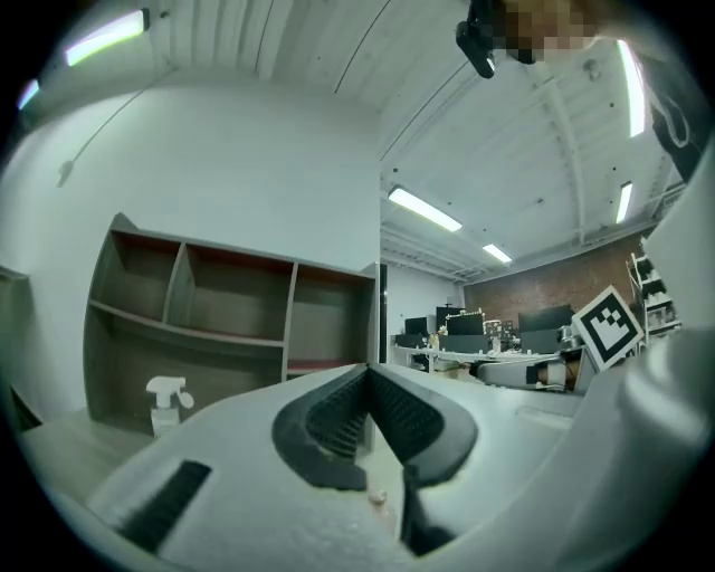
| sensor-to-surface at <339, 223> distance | 0.6 m |
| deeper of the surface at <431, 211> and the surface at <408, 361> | the surface at <408, 361> |
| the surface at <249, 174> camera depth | 0.5 m |
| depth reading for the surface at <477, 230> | 2.6 m |
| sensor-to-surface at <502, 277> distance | 3.7 m |
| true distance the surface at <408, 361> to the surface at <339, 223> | 3.6 m |
